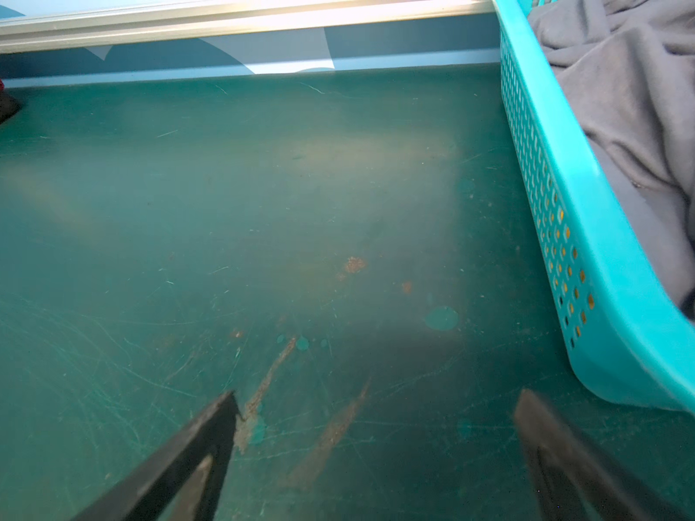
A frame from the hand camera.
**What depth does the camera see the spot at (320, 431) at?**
0.16 metres

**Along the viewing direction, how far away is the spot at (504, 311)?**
0.17 metres

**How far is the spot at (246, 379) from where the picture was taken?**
0.18 metres

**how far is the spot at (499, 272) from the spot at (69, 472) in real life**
0.26 metres

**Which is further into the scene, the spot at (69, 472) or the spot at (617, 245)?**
the spot at (69, 472)

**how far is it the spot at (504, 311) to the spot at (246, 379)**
0.16 metres

